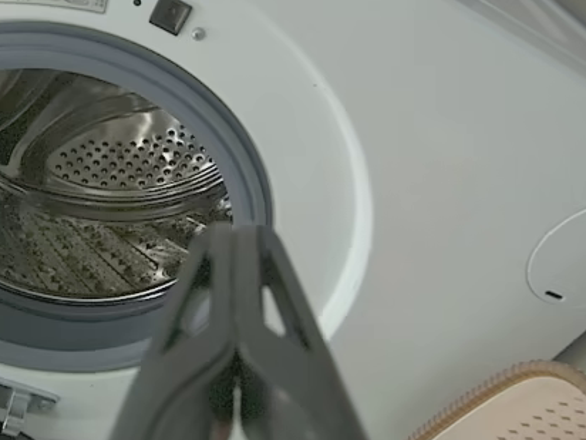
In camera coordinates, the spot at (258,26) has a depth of 459 mm.
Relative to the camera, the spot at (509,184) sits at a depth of 544 mm.
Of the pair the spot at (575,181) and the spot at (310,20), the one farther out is the spot at (575,181).
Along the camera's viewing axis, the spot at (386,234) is 559 mm out.
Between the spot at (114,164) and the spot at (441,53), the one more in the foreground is the spot at (441,53).
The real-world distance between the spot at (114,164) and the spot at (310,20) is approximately 578 mm.
